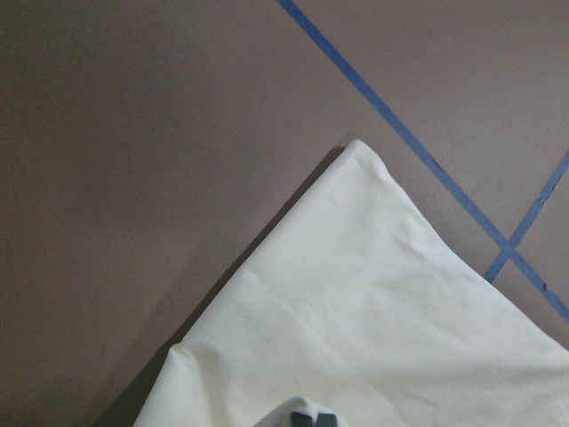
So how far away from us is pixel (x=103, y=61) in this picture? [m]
The range from the camera to pixel (x=103, y=61) is 0.281 metres.
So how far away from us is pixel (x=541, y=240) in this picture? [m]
The range from the camera to pixel (x=541, y=240) is 0.365 metres.
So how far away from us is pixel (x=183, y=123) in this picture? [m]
The range from the camera to pixel (x=183, y=123) is 0.290 metres.
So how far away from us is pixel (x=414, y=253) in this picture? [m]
The range from the camera to pixel (x=414, y=253) is 0.324 metres.
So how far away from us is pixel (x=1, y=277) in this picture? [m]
The range from the camera to pixel (x=1, y=277) is 0.248 metres.
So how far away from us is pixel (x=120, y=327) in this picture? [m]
The range from the camera to pixel (x=120, y=327) is 0.261 metres.
